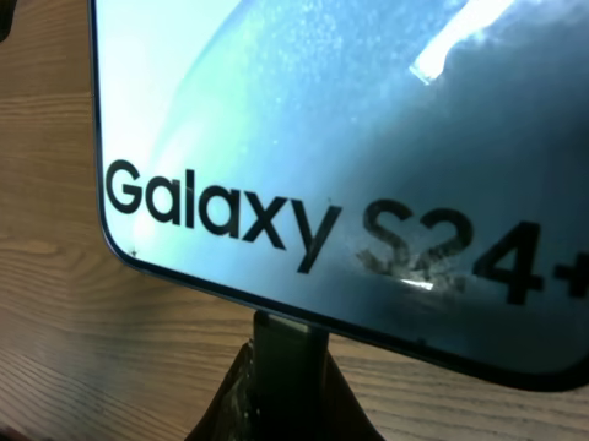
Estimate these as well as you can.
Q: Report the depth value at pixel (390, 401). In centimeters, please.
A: about 24.5 cm
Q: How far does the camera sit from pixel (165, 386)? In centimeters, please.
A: about 32.8 cm
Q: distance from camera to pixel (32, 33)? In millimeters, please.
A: about 472 mm
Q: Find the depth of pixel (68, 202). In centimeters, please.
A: about 40.8 cm
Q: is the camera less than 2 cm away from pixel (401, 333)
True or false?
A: false
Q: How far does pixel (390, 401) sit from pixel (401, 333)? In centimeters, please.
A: about 22.5 cm
